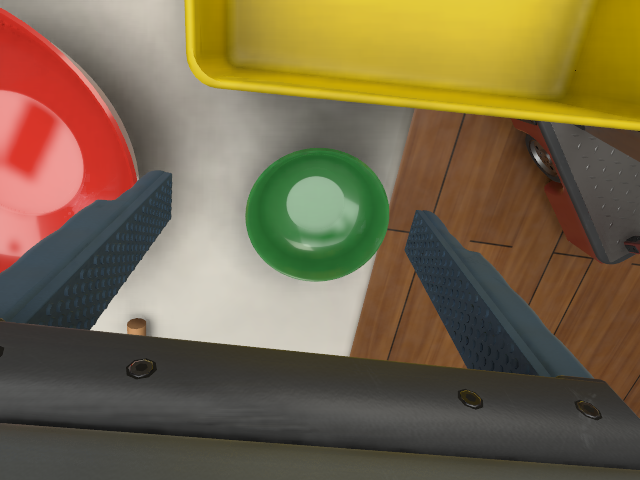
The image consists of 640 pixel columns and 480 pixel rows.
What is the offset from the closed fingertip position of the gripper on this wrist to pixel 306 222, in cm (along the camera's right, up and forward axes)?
(0.3, -0.1, 7.9)

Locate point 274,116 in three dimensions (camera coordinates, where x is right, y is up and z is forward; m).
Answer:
(-0.029, 0.079, 0.262)

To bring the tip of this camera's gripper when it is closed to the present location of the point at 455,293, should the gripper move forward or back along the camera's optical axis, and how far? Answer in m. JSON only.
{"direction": "back", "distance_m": 0.054}

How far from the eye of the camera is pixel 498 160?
106.7 cm

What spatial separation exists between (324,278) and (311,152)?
85 mm

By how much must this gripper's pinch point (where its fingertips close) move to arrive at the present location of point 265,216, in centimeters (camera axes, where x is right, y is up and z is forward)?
(-2.4, 0.2, 6.8)

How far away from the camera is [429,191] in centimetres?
109.1

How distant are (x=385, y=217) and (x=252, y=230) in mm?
84

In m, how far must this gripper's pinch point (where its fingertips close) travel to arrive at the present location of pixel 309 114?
0.087

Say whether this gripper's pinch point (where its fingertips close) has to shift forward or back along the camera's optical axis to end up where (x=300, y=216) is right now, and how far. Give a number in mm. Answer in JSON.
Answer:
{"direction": "forward", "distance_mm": 77}

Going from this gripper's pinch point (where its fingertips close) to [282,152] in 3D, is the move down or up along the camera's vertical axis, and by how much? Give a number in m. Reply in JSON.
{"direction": "up", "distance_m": 0.045}

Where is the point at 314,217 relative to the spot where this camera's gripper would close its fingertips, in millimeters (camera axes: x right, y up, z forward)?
(9, 2, 78)

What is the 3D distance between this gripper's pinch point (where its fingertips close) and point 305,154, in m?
0.054

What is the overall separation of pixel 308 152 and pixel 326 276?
85 mm

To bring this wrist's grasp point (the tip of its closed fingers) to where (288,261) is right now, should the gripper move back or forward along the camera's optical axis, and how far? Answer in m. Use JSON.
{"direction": "forward", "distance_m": 0.071}

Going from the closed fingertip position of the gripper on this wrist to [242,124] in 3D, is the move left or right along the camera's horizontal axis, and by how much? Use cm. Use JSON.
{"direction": "left", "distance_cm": 3.7}

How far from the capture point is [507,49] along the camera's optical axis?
25.0 centimetres

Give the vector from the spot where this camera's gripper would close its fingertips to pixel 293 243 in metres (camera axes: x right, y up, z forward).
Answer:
(-0.006, -0.016, 0.080)

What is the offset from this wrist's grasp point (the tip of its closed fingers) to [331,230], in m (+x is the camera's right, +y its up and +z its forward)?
(0.021, -0.007, 0.082)

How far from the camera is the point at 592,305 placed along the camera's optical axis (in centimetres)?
128.9
